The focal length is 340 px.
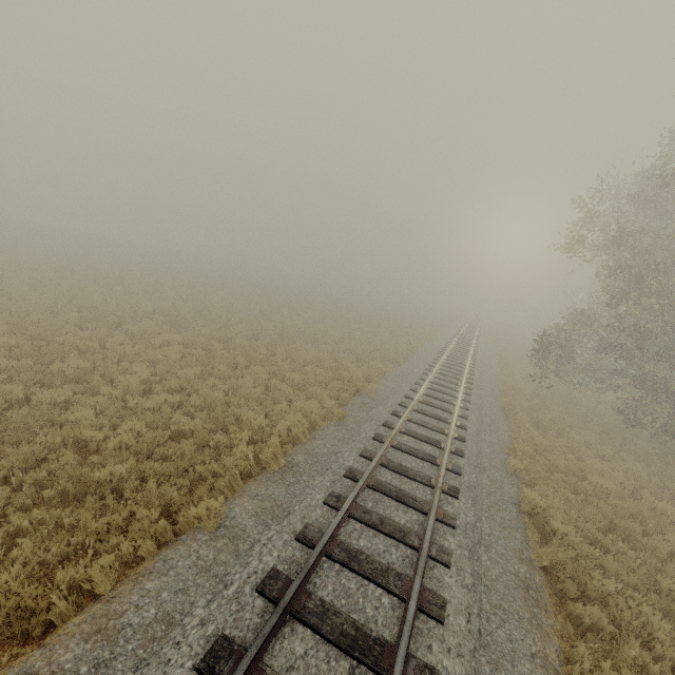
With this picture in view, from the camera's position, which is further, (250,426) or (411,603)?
(250,426)

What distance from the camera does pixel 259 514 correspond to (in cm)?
625

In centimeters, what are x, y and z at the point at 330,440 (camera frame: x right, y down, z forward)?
(-19, 285, 936)

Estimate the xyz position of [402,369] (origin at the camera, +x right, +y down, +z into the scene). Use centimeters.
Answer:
(347, 172, 1808)

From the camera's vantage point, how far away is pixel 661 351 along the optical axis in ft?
46.1

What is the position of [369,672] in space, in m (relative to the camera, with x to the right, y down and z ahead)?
(0.39, 4.03, 4.06)

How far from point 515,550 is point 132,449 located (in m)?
8.20

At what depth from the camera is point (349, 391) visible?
13.6 m

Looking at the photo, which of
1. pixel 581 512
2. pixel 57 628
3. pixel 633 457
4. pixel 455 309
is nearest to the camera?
pixel 57 628

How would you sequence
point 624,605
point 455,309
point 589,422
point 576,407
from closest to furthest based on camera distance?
point 624,605 < point 589,422 < point 576,407 < point 455,309

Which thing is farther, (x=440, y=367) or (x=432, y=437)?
(x=440, y=367)

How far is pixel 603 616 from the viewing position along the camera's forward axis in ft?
19.3

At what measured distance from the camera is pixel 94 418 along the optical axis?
820 cm

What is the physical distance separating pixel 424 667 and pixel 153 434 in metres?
6.70

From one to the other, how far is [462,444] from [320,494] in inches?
222

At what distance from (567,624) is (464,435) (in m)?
5.71

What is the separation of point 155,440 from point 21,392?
154 inches

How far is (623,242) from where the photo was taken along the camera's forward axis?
14023mm

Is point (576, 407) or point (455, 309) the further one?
point (455, 309)

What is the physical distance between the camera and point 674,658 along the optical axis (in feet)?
18.2

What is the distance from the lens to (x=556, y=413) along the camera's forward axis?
16.4m
